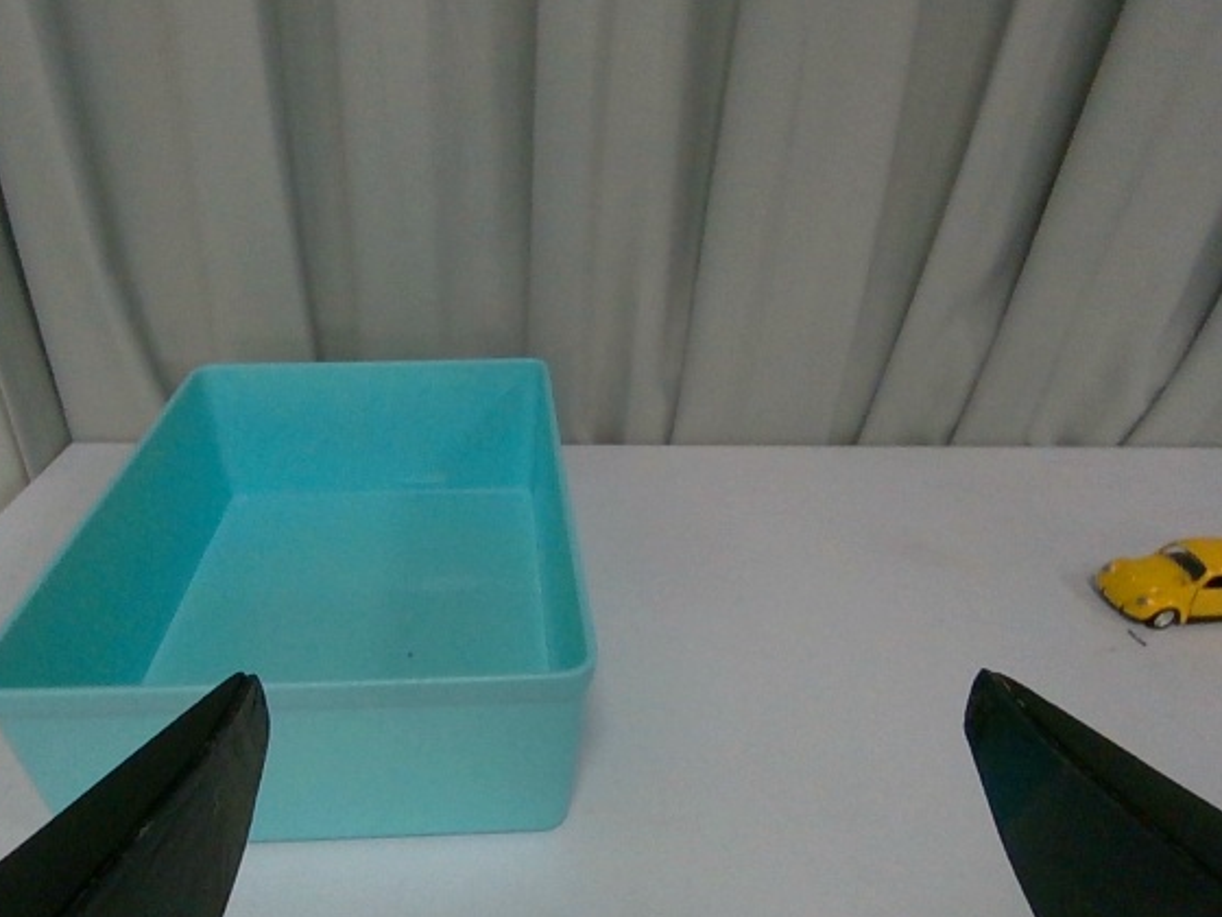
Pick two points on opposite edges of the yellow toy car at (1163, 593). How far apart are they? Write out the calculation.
Physical size ~ 4.4 cm
Endpoints: (1157, 553), (1168, 626)
Apparent size = sqrt((1168 - 1157)**2 + (626 - 553)**2) = 74 px
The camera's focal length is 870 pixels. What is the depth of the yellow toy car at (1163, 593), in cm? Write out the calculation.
Distance from the camera = focal length * physical size / apparent size = 870 * 4.4 / 74 = 51.7 cm
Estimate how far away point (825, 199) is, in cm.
57.2
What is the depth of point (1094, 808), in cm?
8.1
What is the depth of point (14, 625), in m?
0.352
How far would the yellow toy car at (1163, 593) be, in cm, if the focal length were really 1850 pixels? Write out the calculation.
Distance from the camera = focal length * physical size / apparent size = 1850 * 4.4 / 74 = 110.0 cm
